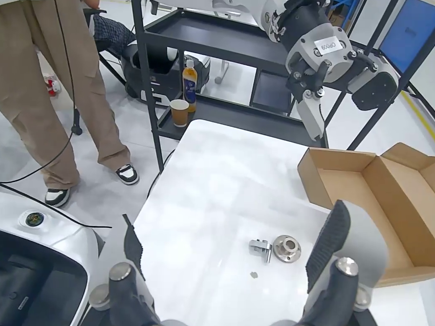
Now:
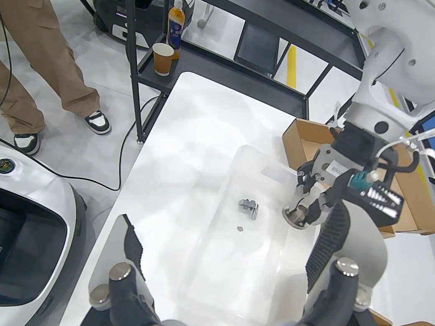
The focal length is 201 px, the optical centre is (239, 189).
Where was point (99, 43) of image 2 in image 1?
[130, 107]
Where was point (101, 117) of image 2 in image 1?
[130, 169]
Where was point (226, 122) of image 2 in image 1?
[235, 160]
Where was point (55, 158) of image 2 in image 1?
[84, 210]
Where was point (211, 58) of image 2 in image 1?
[224, 105]
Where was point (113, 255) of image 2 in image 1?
on the gripper
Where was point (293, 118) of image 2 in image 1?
[306, 147]
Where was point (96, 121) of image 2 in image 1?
[125, 173]
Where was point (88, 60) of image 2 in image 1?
[122, 122]
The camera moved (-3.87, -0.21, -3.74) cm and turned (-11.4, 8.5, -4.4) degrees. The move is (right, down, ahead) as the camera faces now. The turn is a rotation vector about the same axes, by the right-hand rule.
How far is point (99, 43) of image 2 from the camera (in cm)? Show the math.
In image 1: (130, 107)
Lens distortion: too large to triangulate
Estimated depth ≈ 114.5 cm
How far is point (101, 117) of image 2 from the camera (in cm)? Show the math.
In image 1: (130, 169)
Lens distortion: too large to triangulate
Estimated depth ≈ 95.8 cm
